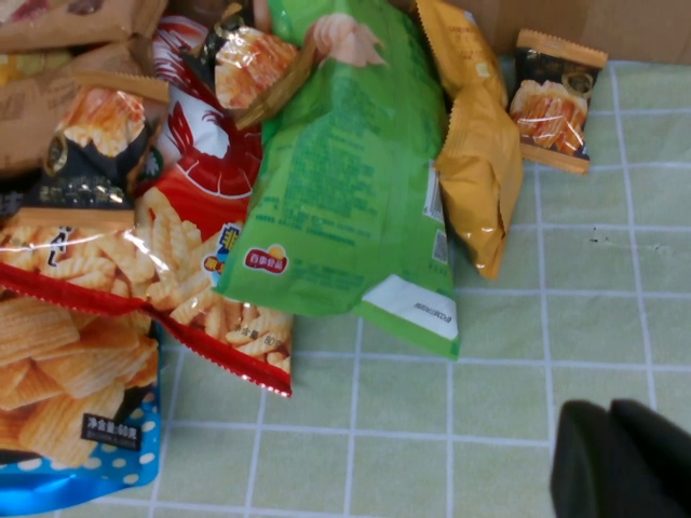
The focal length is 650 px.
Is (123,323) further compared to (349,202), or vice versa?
(123,323)

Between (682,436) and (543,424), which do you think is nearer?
(682,436)

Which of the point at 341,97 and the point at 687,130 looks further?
the point at 687,130

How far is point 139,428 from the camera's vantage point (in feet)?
1.061

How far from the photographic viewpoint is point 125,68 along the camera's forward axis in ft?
1.110

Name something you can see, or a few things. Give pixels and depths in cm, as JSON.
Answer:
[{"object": "green bag", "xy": [346, 183], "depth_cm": 29.8}]

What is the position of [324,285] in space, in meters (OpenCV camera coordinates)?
(-0.008, 0.006, 0.295)

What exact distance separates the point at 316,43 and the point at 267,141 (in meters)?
0.055

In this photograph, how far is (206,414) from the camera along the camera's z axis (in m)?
0.354

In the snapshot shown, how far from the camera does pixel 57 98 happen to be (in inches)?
13.49

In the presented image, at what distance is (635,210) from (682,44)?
0.120 m

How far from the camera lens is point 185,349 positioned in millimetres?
373

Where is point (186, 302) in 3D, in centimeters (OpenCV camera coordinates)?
(-7.9, 1.5, 33.1)

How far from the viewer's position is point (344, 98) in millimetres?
303

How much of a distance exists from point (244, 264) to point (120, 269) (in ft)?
0.307

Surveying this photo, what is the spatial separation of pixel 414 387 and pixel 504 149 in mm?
135

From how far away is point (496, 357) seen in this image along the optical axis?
35.5 centimetres

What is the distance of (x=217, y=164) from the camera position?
1.106ft
